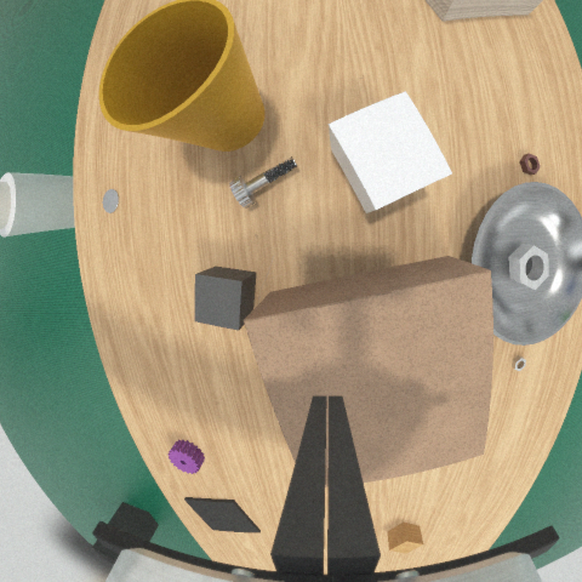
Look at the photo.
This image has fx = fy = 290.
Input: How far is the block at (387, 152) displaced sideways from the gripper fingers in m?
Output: 0.032 meters right.
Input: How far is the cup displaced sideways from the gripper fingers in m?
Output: 0.101 meters left.
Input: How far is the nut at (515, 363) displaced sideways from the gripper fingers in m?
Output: 0.178 meters right.
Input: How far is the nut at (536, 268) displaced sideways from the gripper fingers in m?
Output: 0.177 meters right.
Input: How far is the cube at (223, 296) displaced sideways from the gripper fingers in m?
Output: 0.072 meters left.
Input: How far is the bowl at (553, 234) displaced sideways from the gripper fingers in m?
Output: 0.200 meters right.
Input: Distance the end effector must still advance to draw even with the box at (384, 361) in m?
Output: Approximately 0.034 meters.
